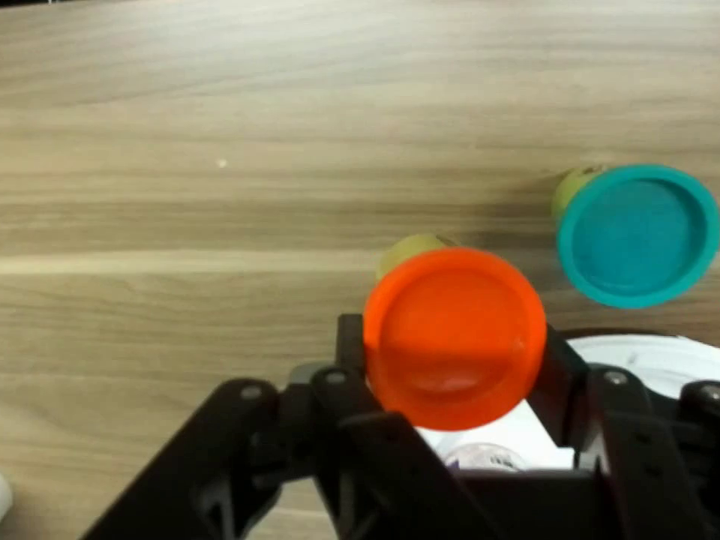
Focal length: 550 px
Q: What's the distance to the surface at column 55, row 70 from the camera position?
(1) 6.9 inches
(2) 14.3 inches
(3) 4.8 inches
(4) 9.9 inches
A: (4)
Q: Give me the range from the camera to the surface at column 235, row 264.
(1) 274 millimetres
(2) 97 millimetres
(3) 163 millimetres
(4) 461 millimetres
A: (1)
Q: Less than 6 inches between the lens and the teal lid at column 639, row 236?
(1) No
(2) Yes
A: (1)
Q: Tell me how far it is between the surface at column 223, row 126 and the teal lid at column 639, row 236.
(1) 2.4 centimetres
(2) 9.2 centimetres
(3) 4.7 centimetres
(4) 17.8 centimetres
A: (4)
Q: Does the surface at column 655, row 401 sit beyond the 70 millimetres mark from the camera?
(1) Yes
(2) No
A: (1)
